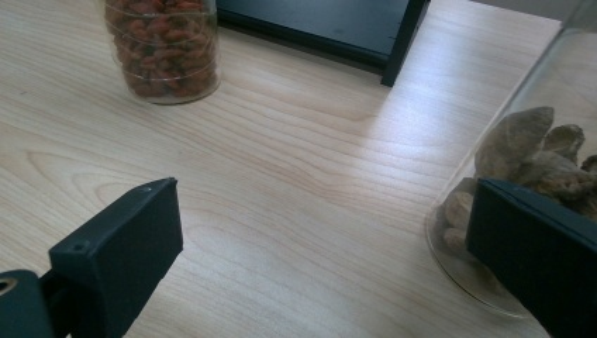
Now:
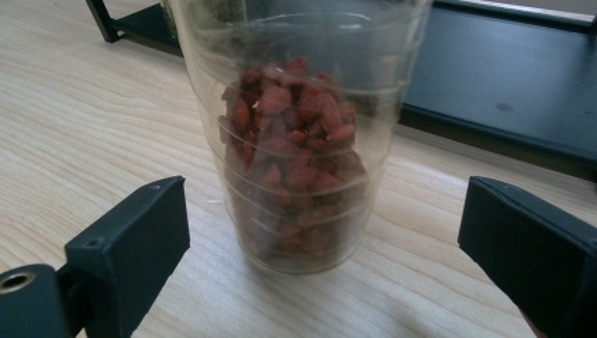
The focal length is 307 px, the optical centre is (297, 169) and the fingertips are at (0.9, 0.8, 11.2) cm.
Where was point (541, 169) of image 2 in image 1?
[352, 68]
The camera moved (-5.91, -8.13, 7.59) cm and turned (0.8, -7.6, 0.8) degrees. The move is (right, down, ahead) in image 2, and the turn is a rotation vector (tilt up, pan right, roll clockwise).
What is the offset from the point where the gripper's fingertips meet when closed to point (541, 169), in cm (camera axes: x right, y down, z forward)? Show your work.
Match in image 1: (352, 68)
Lens distortion: small
Corrected for the turn = (352, 68) rotated by (-0.8, 7.6, -0.8) degrees = (393, 68)
Disparity in x = 393 - 541 = -148 px
Pixels from centre = 393 - 297 = 96 px
Depth = (focal length * move right - pixels from centre * move ahead) / disparity = (307 * (-5.91) - 96 * 7.59) / (-148) = (-1814.37 - 728.64) / (-148) = -2543.01 / (-148) = 17.2 cm
Right of the camera ~ 13.9 cm
Down from the camera ~ 0.0 cm
From the fingertips = (right, down, depth) - fingertips = (13.9, 0.0, 17.2) - (0.9, 0.8, 11.2) = (13.0, -0.8, 6.0) cm
If I closed now, would that point be between the fingertips? no
